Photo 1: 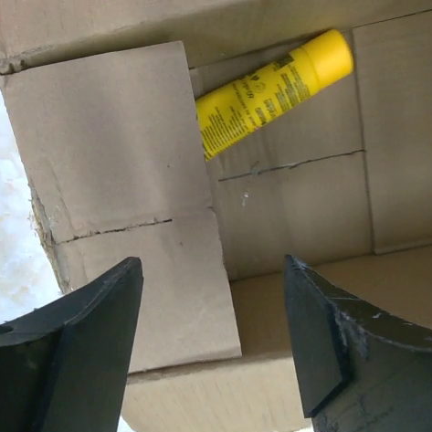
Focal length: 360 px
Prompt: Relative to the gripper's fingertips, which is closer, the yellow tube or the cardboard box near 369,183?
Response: The yellow tube.

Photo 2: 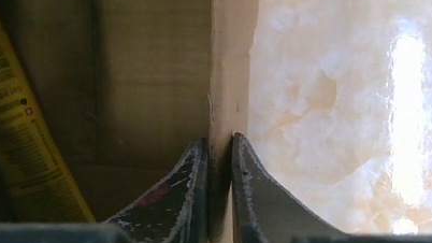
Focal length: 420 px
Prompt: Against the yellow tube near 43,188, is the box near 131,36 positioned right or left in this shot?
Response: Right.

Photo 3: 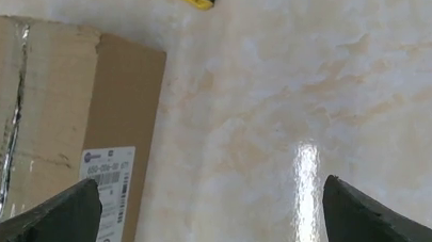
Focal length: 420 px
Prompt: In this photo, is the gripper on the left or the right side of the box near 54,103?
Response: Right.

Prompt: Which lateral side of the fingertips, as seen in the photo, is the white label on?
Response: Left.

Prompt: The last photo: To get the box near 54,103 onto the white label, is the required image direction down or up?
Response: Down.

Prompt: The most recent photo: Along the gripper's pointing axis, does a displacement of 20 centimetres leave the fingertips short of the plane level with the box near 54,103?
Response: No.

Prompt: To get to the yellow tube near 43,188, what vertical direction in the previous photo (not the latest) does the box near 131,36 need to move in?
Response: Down.

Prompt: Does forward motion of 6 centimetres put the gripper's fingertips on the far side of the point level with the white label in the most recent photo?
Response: No.

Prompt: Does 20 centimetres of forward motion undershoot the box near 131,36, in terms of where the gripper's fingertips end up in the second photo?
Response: No.

